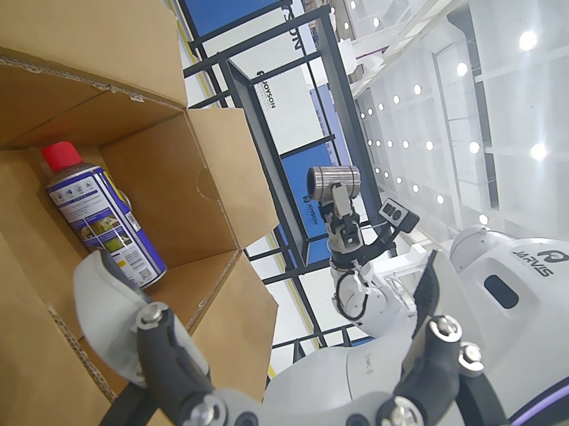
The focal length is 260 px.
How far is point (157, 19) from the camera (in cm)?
29.5
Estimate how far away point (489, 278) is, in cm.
38.1
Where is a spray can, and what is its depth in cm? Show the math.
Position in the image: (97, 211)
Opposite edges: (48, 146), (151, 283)
Span in the image = sqrt((151 - 48)^2 + (283 - 146)^2) = 171 px
Physical span ≈ 19.4 cm
Distance = focal length * physical span / span in the image = 260 * 19.4 / 171 = 29.5 cm
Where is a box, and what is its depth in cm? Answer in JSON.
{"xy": [73, 49], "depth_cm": 17.6}
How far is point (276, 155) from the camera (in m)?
1.219
